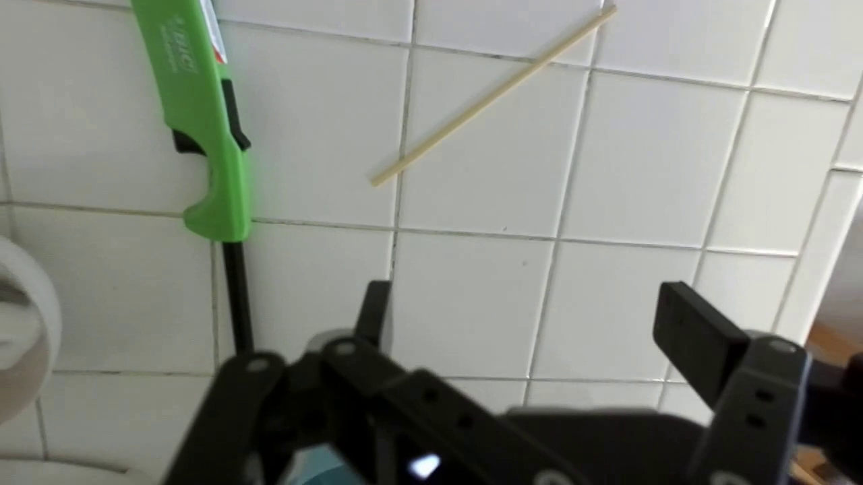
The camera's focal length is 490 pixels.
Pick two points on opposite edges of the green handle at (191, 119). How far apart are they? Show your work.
True size ≈ 3.9 cm
Edges: (167, 125), (236, 108)
Size in the image = √((236 − 167)² + (125 − 108)²) = 71 px
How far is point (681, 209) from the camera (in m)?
0.34
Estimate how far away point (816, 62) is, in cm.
31.9
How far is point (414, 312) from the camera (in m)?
0.34
